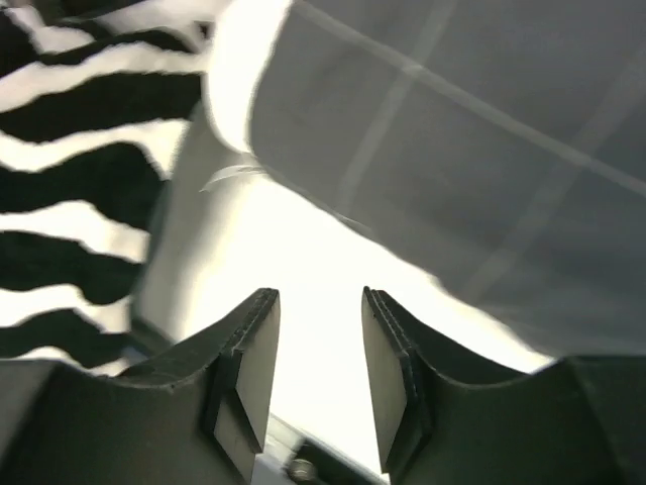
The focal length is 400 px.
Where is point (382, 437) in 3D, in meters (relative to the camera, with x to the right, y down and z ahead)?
(0.017, 0.055, 0.110)

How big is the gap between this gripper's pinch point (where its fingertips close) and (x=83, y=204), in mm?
212

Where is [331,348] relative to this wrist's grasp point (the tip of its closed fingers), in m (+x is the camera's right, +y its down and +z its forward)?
(0.013, 0.082, 0.226)

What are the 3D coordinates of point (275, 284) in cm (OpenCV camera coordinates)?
(-4.3, 4.1, 37.5)

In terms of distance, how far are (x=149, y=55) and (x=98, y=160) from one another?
80 mm

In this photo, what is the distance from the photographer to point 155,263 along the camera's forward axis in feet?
1.407

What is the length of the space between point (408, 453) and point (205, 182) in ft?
1.081

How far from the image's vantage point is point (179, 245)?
406 millimetres

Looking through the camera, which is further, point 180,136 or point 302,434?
point 302,434

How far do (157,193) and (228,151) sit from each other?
0.080 meters

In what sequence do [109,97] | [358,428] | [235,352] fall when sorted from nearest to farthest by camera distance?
[235,352]
[109,97]
[358,428]

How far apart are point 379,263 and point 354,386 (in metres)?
0.134

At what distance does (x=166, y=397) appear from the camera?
0.048m

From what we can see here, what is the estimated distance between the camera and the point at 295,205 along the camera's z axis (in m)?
0.338

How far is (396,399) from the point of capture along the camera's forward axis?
0.288 ft

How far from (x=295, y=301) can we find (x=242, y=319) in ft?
0.881

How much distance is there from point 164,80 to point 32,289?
7.67 inches

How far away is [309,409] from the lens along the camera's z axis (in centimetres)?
41.4

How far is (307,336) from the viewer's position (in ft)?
1.252

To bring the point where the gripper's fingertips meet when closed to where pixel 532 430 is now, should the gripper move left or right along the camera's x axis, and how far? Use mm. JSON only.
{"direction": "right", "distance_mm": 23}

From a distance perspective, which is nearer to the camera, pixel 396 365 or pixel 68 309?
pixel 396 365

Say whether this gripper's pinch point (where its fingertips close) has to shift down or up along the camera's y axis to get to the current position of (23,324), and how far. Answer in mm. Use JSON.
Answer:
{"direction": "down", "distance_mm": 52}

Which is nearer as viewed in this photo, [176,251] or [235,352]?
[235,352]

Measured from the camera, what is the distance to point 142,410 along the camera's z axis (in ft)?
0.153

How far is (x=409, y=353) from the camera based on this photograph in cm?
8.3

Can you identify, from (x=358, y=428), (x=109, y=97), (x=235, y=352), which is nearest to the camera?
(x=235, y=352)

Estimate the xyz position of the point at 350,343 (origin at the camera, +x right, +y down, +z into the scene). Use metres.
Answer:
(0.027, 0.093, 0.364)
